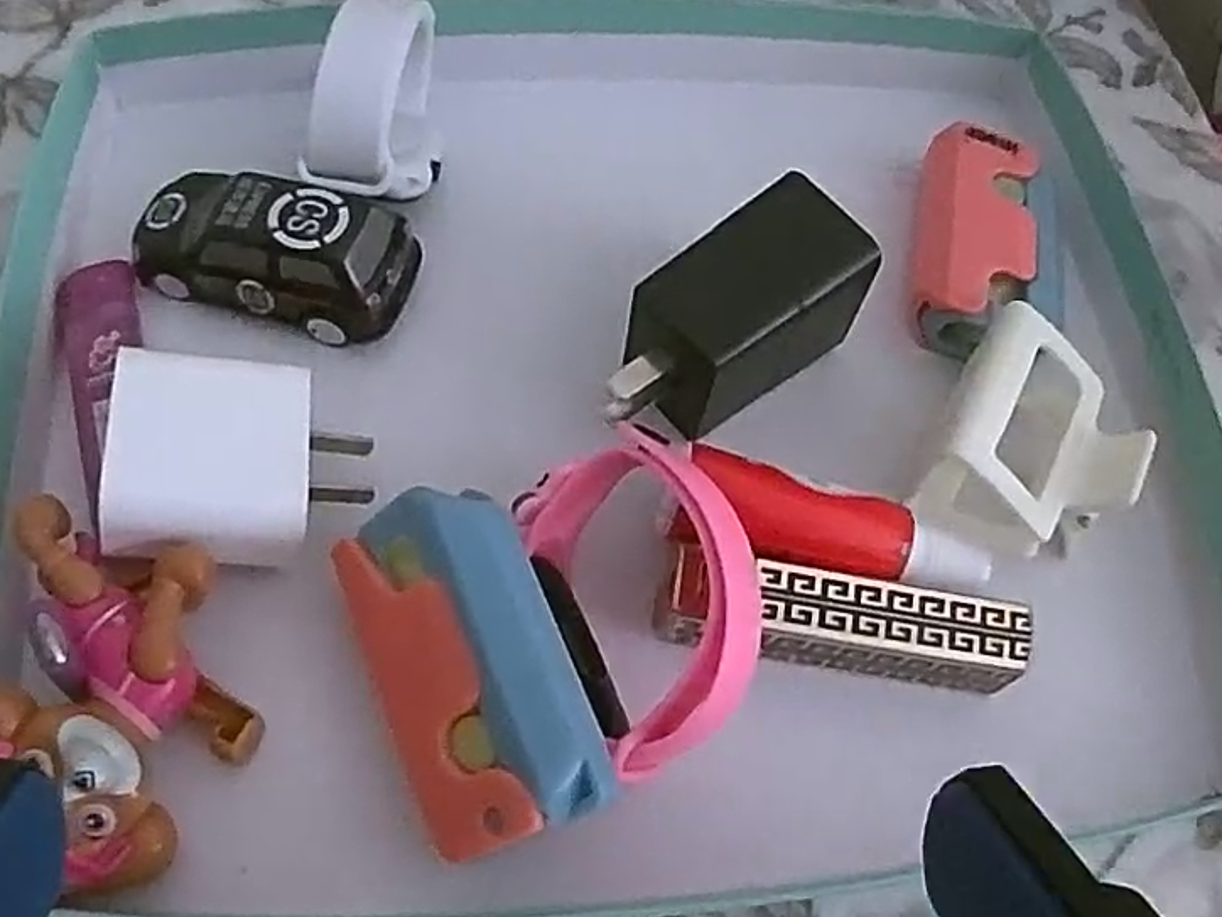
<question>If the teal-rimmed white tray seen at (1155, 313) were pushed directly away from the centre of the photo, which way would it move in the image, left or right?
1. right 2. left</question>
<answer>1. right</answer>
<question>As a shutter curtain closes across the frame starting from the left, which is hidden last, the black charger seen at (748, 298) or the black toy car?
1. the black toy car 2. the black charger</question>
<answer>2. the black charger</answer>
<question>With x increasing to the right across the image, is the x-coordinate of the black charger seen at (748, 298) less than that of the white charger seen at (208, 458)?
1. no 2. yes</question>
<answer>1. no</answer>
<question>Which side edge of the frame is the black toy car closest to: left or right?
1. right 2. left</question>
<answer>2. left</answer>
